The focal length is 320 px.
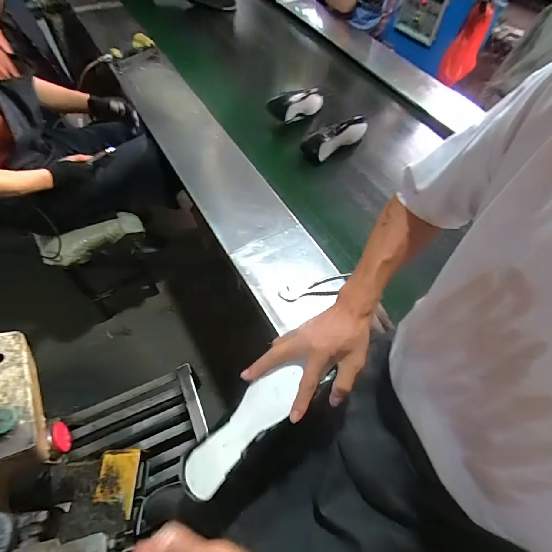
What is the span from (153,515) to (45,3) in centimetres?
247.9

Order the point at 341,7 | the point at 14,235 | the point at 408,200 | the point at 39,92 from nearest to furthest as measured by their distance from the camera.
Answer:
the point at 408,200 → the point at 39,92 → the point at 14,235 → the point at 341,7

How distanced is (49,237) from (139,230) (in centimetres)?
27.9

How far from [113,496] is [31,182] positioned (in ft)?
2.745

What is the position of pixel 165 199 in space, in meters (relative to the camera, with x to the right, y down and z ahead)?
(-0.413, -0.285, 1.180)

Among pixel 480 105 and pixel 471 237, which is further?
pixel 480 105

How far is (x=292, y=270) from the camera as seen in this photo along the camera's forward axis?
0.809 meters

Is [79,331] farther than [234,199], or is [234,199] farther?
[79,331]

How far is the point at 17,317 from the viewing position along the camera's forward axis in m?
1.229

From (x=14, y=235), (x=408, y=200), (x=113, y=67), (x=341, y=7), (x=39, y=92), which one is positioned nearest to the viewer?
(x=408, y=200)

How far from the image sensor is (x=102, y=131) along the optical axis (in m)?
1.134

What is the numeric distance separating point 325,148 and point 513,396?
36.52 inches

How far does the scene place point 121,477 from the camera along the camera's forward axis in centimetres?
81.6

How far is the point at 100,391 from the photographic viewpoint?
1304 mm

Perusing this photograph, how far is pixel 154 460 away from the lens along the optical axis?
95.6 centimetres

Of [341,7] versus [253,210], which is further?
[341,7]

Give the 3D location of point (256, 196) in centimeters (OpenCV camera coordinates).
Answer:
(-5.7, -22.9, 91.4)

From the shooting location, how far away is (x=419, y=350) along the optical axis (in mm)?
397

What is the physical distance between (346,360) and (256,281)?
41.1 centimetres

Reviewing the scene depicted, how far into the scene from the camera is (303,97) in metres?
1.117

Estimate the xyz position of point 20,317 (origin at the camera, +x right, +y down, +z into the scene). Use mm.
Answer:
(-1000, 164, 1237)

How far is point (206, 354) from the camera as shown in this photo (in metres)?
1.380

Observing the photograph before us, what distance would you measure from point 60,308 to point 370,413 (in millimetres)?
1324
